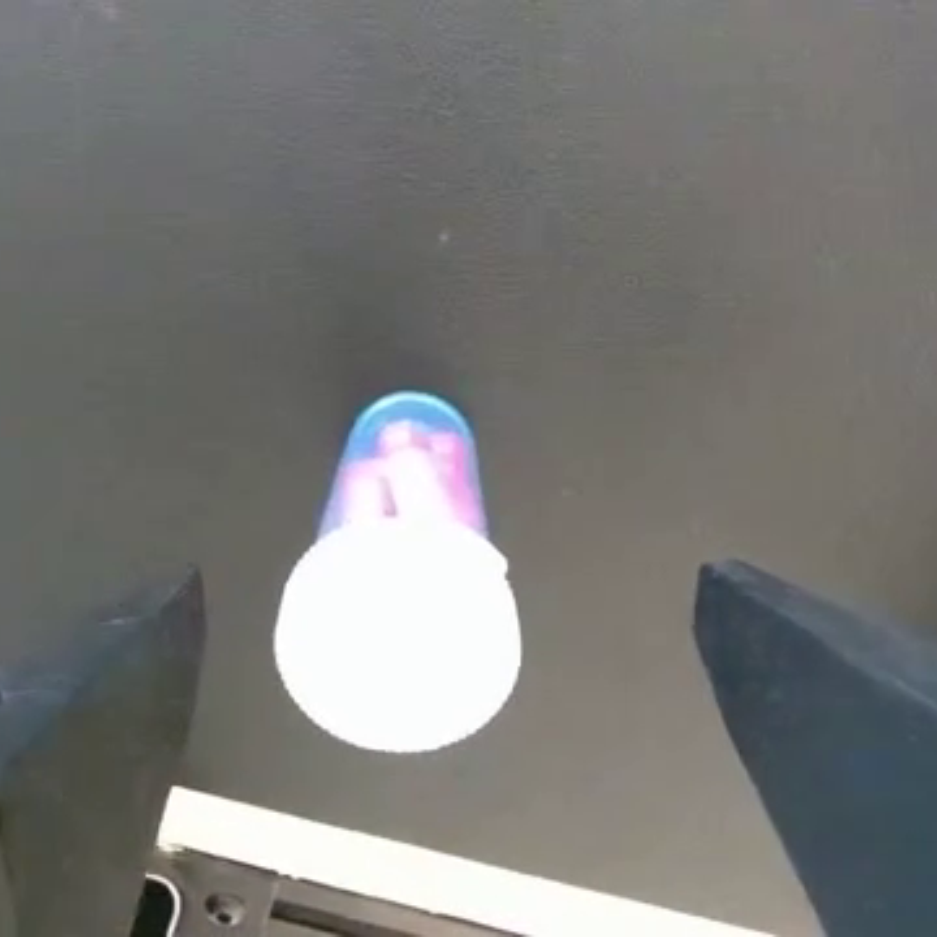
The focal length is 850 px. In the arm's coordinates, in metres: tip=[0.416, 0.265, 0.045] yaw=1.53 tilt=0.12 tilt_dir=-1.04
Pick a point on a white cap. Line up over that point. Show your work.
White cap: at (399, 646)
Where the gripper would land: (479, 459)
Offset right in the image ~ -0.006 m
Offset up in the image ~ 0.011 m (as if seen from straight overhead; perspective puts the point's pixel below the landing spot)
Image right, in the arm's axes = (cos(yaw), sin(yaw)) = (cos(1.53), sin(1.53)) = (0.041, 0.999)
Image up, in the arm's axes = (-sin(yaw), cos(yaw)) = (-0.999, 0.041)
Move = offset right * image right + offset up * image up = -0.006 * (0.041, 0.999) + 0.011 * (-0.999, 0.041) = (-0.011, -0.006) m
New position = tip + move = (0.416, 0.265) + (-0.011, -0.006) = (0.405, 0.259) m
Length of the move = sqrt((-0.011)**2 + (-0.006)**2) = 0.013 m
Lined up already (within 0.02 m)? 0.013 < 0.02, so yes
